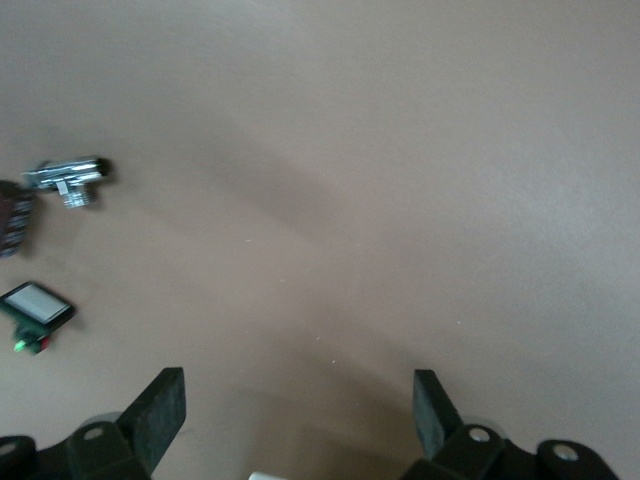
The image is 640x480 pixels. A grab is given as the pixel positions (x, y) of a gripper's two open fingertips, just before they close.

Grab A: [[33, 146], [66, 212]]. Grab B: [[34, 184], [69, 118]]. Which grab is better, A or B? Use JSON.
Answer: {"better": "A", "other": "slips"}

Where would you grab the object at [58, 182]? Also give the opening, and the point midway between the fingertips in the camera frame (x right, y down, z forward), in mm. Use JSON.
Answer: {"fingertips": [[62, 147], [87, 217]], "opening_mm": 57, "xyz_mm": [-200, -50, 310]}

